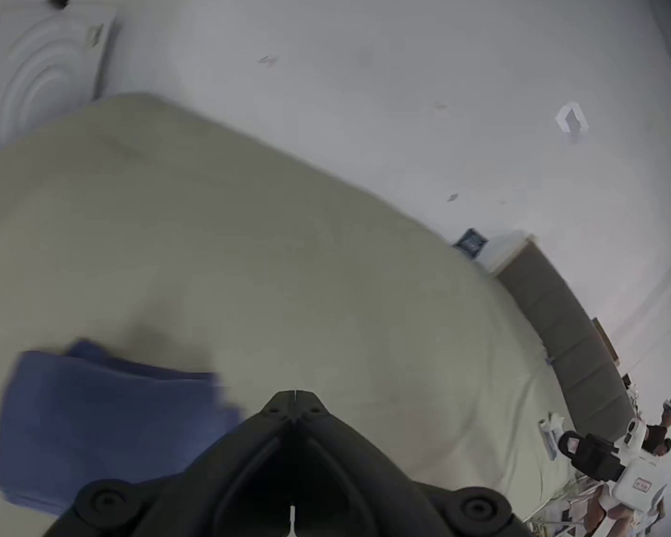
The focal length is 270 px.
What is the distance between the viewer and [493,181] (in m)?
1.144

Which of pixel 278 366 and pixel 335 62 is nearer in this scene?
pixel 278 366

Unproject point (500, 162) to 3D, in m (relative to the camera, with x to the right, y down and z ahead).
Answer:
(0.794, -0.501, 1.077)

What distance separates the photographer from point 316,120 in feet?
2.983

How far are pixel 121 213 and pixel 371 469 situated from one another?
41.2 centimetres

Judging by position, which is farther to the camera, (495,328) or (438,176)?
(438,176)

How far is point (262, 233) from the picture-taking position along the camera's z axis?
44.9 cm

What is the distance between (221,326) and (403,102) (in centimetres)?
100.8

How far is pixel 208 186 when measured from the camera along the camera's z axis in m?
0.456

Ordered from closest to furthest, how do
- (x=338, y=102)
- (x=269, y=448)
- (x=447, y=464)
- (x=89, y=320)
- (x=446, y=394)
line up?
(x=269, y=448) → (x=89, y=320) → (x=447, y=464) → (x=446, y=394) → (x=338, y=102)

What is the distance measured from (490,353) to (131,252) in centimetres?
85.1

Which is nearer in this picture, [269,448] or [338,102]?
[269,448]

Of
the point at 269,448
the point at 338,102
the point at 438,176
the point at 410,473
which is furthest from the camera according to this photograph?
the point at 438,176

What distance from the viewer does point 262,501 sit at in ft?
0.215

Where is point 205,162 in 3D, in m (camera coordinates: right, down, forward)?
(-0.274, -0.235, 0.508)

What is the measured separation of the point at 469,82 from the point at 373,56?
402 millimetres

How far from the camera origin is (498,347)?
2.424 ft

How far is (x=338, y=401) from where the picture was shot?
0.305 meters

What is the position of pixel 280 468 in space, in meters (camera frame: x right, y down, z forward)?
(-0.017, 0.068, 0.074)

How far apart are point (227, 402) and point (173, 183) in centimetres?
38.0

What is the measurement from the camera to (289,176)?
2.293ft

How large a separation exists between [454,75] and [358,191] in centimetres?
63.0

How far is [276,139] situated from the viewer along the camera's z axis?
935 millimetres
